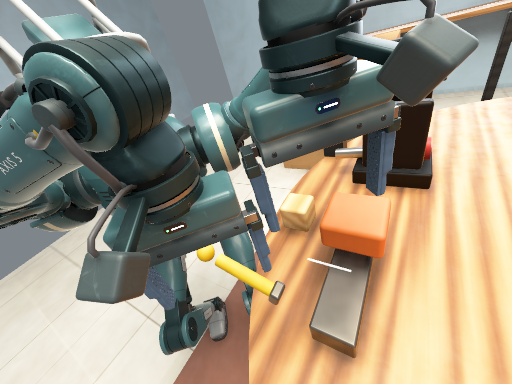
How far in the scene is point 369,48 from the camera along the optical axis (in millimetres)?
112

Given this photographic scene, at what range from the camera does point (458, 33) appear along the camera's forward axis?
89 millimetres

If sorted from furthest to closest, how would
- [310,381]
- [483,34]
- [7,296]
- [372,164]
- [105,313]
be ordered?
[483,34]
[7,296]
[105,313]
[310,381]
[372,164]

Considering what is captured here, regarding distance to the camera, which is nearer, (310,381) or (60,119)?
(60,119)

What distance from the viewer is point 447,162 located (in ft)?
1.774

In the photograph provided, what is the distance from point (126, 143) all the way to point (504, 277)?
1.633 ft

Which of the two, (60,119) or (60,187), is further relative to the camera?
(60,187)

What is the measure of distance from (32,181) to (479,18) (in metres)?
3.582

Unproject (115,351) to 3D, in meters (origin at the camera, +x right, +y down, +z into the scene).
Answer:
(-0.756, 0.859, 1.187)

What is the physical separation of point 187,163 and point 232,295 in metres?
1.245

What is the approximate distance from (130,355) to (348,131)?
1513mm

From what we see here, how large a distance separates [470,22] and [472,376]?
11.088 ft

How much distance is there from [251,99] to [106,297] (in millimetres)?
156

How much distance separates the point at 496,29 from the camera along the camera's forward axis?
7.175 feet

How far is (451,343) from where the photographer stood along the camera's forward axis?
276 mm

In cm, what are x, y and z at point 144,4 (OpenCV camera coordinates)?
(-213.2, -358.5, 421.7)

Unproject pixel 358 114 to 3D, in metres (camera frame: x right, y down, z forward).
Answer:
(0.078, -0.059, 0.169)

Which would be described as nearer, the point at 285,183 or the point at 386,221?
the point at 386,221

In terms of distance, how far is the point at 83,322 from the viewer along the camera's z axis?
4.559 ft

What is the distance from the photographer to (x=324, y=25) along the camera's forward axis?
0.424 ft

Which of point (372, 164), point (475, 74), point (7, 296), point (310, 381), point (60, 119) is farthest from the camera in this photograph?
point (475, 74)

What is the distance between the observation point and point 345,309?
0.990 ft

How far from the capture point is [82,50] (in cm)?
11.0
